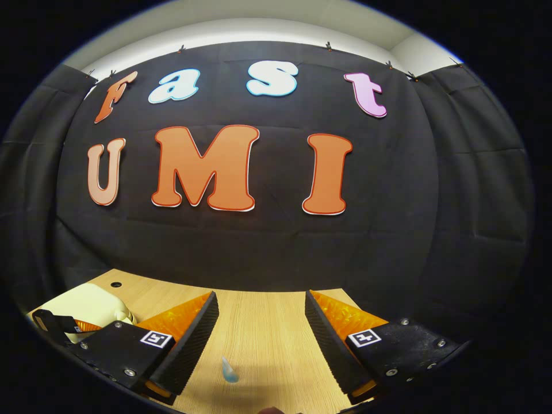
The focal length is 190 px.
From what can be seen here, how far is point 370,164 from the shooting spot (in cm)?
59.8

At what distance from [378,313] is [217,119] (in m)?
1.236

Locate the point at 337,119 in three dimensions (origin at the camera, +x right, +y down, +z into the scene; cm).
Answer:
(22.5, -35.5, 56.9)

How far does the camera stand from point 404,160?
60.9cm

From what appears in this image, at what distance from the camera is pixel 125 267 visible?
57.7 cm

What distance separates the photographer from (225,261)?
615mm

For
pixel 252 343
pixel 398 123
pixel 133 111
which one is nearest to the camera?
pixel 252 343

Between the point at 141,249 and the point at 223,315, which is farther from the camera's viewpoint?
the point at 141,249

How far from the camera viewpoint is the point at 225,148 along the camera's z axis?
52.9 cm

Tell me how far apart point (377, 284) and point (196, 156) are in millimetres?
938

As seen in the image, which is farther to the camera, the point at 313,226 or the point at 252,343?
the point at 313,226

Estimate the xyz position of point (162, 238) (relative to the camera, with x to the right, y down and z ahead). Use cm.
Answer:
(-40.7, 12.7, 56.7)

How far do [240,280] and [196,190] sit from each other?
414 mm

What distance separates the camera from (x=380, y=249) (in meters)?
0.653

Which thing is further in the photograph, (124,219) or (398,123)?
(398,123)

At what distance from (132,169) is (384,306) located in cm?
133.4

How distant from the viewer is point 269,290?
2.202 ft

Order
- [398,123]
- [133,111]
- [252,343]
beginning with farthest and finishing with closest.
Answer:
1. [398,123]
2. [133,111]
3. [252,343]

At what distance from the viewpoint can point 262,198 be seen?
570mm

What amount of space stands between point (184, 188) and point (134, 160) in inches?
10.02

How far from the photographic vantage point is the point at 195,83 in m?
0.515

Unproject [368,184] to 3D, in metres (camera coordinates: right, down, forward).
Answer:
(0.335, -0.092, 0.607)

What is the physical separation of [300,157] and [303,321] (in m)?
0.609
